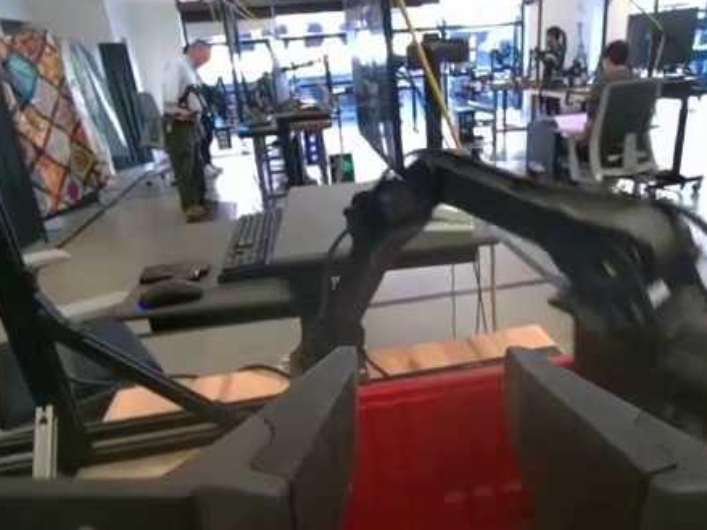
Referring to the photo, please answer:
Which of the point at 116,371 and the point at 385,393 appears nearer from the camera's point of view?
the point at 385,393

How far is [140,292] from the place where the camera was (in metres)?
1.135

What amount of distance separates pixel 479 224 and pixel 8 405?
124.7 centimetres

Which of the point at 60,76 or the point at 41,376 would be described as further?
the point at 60,76

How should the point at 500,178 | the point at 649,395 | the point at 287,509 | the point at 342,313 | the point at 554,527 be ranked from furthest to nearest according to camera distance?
the point at 342,313 → the point at 500,178 → the point at 649,395 → the point at 554,527 → the point at 287,509

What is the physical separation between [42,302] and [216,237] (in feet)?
2.650

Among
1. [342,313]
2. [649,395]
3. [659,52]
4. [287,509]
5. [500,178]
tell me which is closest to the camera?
[287,509]

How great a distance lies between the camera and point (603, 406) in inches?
2.91

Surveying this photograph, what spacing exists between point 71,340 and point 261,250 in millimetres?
593

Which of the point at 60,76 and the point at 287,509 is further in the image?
the point at 60,76

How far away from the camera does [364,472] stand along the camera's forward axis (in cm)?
50.9

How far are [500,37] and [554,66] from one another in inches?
25.23

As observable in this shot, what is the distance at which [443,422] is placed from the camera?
1.646 feet

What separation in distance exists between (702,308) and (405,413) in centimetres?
27.1

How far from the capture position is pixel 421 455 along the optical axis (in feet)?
1.671

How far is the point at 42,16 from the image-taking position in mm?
5634

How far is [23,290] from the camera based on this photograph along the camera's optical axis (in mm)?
648

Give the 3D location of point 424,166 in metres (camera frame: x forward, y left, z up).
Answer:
(0.467, -0.064, 0.088)

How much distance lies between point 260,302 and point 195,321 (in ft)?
0.441

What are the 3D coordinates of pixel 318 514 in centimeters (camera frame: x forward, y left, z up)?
(7.0, 0.5, -3.4)

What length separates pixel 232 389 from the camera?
34.80 inches

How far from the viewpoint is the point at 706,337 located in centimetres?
31.4

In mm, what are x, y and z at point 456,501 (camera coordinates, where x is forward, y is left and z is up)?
(529, -107, -246)
